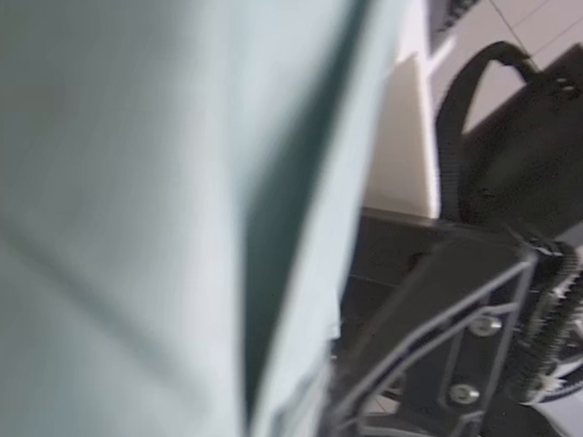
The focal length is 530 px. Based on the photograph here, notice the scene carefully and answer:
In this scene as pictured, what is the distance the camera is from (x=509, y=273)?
185 millimetres

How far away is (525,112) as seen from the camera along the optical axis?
263mm

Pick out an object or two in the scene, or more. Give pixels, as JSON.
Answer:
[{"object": "cloth", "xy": [13, 218]}]

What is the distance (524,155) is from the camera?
25.8cm

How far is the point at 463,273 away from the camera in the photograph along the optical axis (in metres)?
0.18

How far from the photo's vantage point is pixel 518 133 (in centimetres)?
26.1
